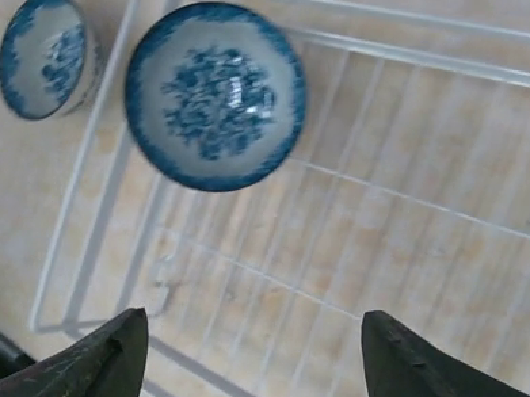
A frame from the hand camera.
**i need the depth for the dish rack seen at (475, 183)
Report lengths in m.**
Looks like 0.359 m.

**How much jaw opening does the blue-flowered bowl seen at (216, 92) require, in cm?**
Probably around 11.6 cm.

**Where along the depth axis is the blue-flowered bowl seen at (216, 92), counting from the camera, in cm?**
About 38.2 cm.

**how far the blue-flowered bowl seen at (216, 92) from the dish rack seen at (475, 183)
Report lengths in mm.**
Roughly 192 mm.

